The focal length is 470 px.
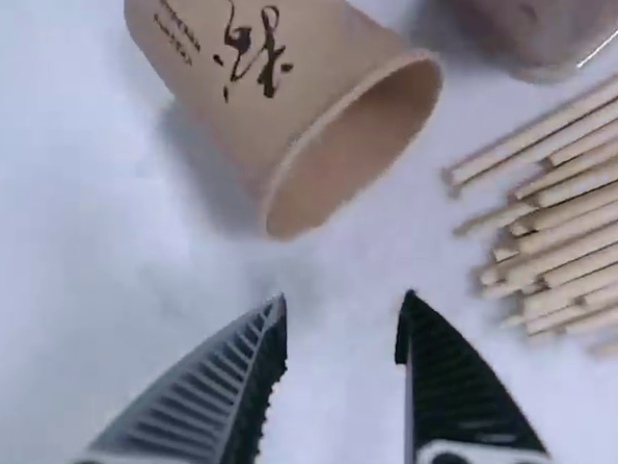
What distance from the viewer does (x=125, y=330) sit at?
8.09 inches

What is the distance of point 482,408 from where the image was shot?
8.6cm

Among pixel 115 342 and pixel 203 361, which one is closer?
pixel 203 361

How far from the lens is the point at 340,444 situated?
7.26 inches

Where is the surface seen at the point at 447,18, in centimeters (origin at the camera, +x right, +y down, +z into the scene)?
(5.1, -7.9, 17.5)

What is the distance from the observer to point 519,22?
0.145 m

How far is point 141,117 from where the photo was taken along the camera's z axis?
0.668 feet

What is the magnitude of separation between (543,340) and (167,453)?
0.139 m

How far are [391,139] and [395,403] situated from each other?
0.324 feet

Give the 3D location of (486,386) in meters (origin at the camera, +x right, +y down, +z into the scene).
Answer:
(0.035, 0.030, 0.092)

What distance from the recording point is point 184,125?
199mm

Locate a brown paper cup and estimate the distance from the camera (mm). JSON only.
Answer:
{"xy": [281, 93], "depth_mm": 114}

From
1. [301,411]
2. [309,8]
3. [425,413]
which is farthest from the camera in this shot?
[301,411]

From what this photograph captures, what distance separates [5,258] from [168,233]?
0.085 meters

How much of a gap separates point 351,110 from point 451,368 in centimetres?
10.6

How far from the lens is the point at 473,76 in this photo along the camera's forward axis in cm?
17.3

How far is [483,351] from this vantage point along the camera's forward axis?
0.566ft

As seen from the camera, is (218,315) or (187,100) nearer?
(187,100)
